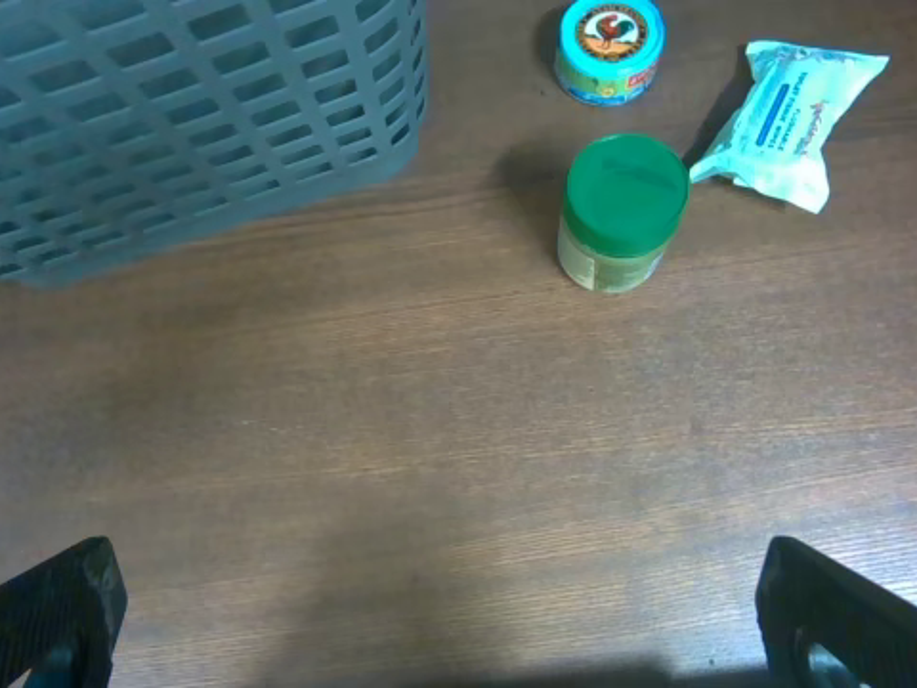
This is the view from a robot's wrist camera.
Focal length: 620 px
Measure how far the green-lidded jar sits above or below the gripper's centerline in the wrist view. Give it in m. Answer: Up by 0.009 m
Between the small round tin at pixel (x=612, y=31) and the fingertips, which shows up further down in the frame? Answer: The fingertips
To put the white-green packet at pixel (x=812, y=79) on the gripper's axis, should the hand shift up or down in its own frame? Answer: Up
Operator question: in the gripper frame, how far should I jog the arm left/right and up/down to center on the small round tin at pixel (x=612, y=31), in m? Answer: Right by 0.115 m; up by 0.090 m
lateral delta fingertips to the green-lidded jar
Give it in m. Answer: Right by 0.100 m
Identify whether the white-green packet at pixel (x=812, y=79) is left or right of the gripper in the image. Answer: Right
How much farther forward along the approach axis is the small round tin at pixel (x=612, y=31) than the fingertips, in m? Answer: 0.410 m
